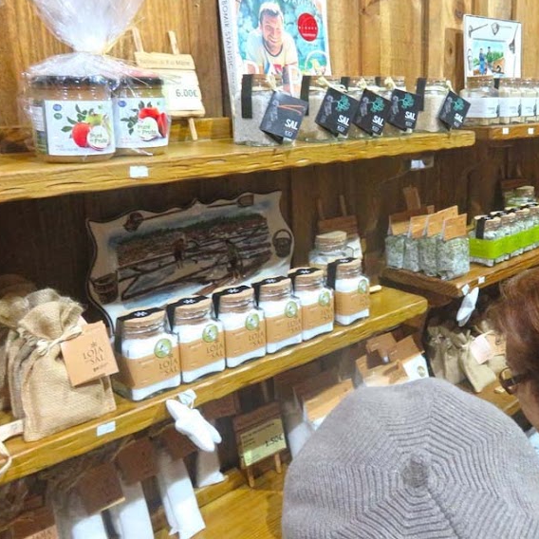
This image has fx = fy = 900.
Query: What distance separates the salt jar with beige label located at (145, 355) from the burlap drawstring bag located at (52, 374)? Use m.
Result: approx. 0.123 metres
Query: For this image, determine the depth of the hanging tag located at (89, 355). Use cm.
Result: approx. 107.3 centimetres
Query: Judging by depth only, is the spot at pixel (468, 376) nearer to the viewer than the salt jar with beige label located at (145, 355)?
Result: no
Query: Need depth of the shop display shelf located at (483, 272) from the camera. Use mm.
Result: approx. 1655 millimetres
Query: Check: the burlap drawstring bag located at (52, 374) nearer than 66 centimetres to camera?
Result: no
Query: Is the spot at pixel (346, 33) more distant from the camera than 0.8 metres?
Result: yes
